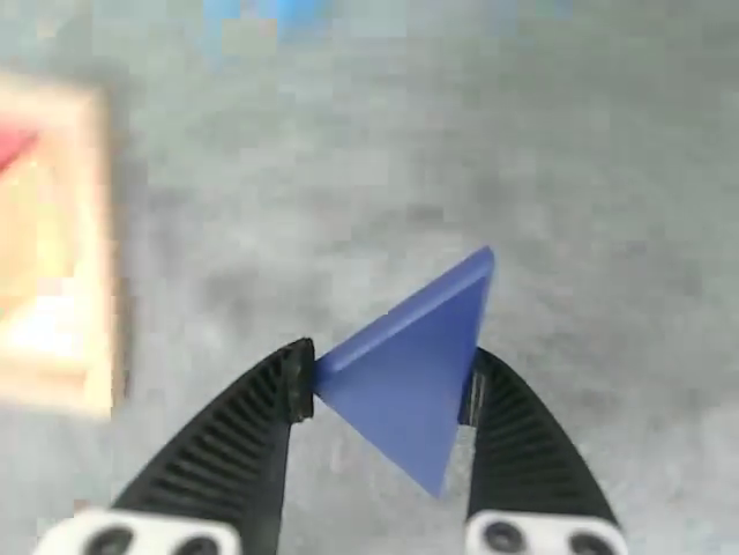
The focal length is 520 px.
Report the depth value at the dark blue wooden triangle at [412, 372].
11.8 cm

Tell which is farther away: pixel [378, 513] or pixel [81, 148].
pixel [378, 513]

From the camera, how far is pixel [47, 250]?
16.6 cm

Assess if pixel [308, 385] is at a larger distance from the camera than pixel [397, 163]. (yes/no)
no

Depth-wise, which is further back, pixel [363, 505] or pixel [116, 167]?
pixel [363, 505]

